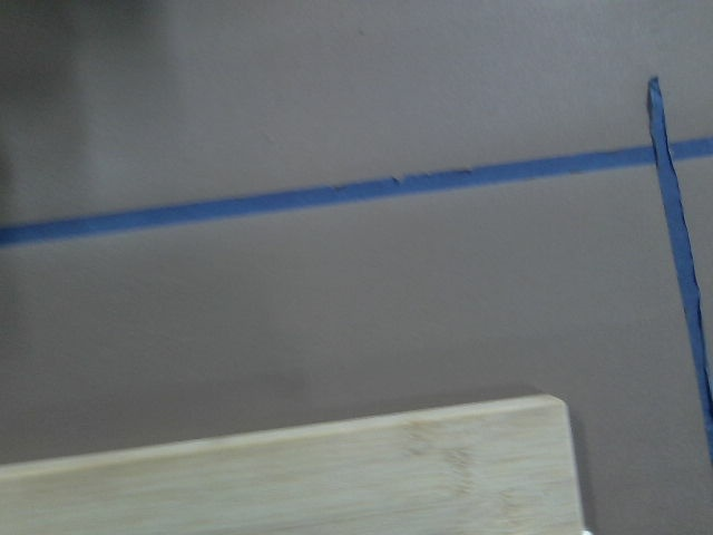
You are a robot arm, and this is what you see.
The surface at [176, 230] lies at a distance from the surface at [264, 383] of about 8.6 cm.
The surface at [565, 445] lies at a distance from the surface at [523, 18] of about 21.2 cm.
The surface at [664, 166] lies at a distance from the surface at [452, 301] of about 12.9 cm.
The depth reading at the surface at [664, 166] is 26.2 cm.
